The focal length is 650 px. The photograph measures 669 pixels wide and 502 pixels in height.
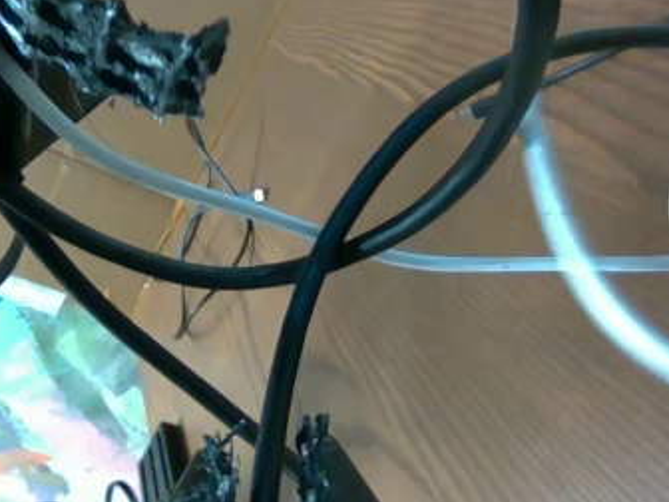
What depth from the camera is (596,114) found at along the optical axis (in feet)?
1.15

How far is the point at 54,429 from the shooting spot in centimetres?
101.6

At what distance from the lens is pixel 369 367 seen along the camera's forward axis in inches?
17.03

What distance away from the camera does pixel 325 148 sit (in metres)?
0.60

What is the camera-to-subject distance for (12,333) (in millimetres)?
933

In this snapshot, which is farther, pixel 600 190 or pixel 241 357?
pixel 241 357

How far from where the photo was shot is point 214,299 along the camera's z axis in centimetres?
70.5

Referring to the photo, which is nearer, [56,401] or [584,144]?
[584,144]

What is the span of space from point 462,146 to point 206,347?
36.5 cm

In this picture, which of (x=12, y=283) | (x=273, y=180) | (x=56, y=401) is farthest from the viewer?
(x=56, y=401)

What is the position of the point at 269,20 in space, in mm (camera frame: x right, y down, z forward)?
(-92, -319, 892)

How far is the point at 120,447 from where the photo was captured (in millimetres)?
1073

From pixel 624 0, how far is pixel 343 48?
33.3 centimetres

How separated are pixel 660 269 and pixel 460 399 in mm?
119

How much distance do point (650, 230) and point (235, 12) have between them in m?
0.71

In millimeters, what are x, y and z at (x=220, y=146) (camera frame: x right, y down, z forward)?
(-162, -146, 891)

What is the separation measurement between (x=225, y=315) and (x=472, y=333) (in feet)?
1.13

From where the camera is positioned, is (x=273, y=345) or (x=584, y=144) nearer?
(x=584, y=144)

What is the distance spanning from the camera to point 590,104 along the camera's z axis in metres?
0.36

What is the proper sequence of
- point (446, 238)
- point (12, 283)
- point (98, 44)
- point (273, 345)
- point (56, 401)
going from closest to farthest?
1. point (98, 44)
2. point (446, 238)
3. point (273, 345)
4. point (12, 283)
5. point (56, 401)

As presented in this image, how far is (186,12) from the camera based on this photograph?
0.85 meters

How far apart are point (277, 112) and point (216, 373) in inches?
12.18

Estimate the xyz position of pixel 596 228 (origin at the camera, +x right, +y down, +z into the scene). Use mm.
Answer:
(123, -11, 327)
